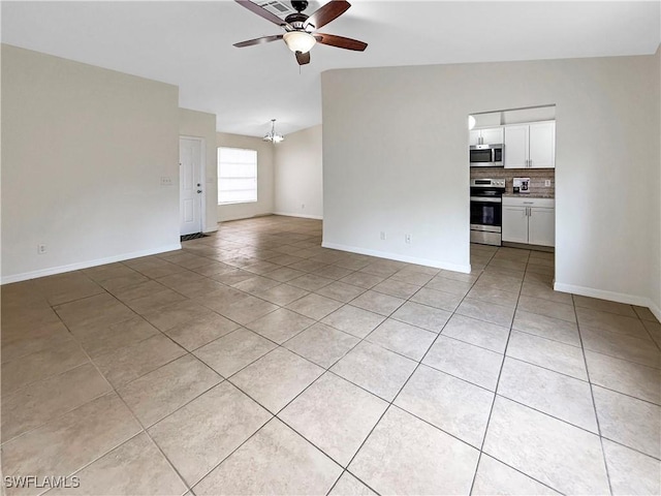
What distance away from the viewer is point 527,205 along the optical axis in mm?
5453

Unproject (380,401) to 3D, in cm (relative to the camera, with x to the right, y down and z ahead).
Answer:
(29, 88, 178)

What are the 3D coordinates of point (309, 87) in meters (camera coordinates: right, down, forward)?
(-0.40, -3.03, 5.82)

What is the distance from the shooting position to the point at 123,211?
4.82 m

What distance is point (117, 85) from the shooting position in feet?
15.0

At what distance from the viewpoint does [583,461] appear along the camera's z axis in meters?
1.38

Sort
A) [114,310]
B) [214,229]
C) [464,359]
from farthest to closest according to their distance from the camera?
[214,229]
[114,310]
[464,359]

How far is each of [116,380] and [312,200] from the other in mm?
8115

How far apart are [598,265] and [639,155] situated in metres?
1.12

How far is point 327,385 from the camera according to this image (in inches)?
75.2

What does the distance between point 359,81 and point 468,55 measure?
176cm

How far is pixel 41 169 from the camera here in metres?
3.98

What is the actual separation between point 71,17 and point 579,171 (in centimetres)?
545

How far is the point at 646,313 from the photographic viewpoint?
2904mm

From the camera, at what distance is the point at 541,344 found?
238cm

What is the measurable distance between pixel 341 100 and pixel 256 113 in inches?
117

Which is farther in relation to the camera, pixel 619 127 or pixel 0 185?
pixel 0 185

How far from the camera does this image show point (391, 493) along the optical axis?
1.24 metres

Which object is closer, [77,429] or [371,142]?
[77,429]

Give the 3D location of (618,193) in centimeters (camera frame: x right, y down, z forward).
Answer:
(288, -54, 309)

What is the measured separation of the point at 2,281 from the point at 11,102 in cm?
216

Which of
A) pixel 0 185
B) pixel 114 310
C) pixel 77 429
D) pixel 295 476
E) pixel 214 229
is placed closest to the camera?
pixel 295 476

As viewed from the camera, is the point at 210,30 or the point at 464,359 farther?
the point at 210,30
